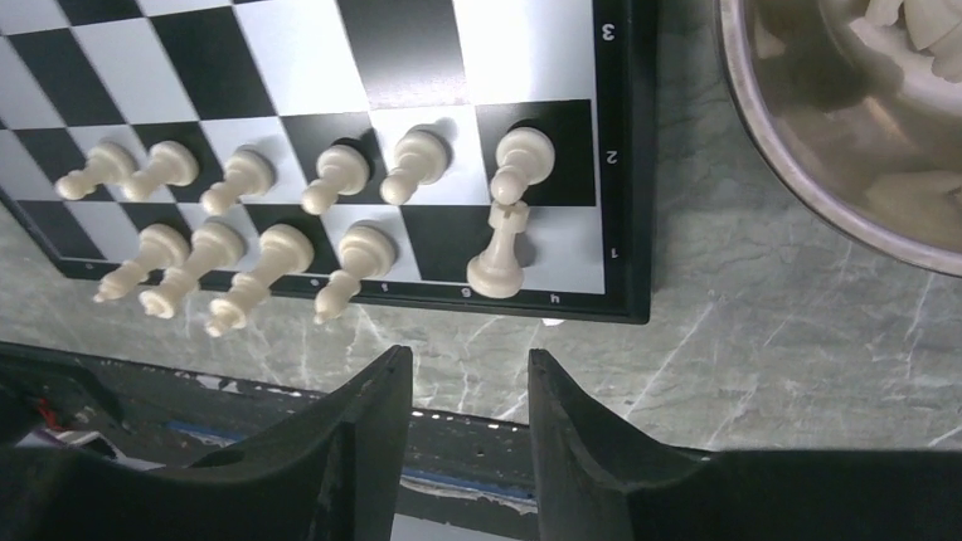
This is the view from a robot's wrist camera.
Prompt: Is the larger shiny steel bowl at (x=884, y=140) located at the right of the gripper, in this picture? Return a boolean.
Response: True

Prompt: gripper pushed 100 mm where it points... still short of the black-and-white checkered board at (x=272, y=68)? Return a boolean.
Response: False

Prompt: pointing line of jaws within 40 mm of the black-and-white checkered board
Return a boolean.
Response: False

Prompt: How far must the jaws travel forward to reach the level of the larger shiny steel bowl? (Unit: millimeters) Roughly is fine.
Response: 24 mm

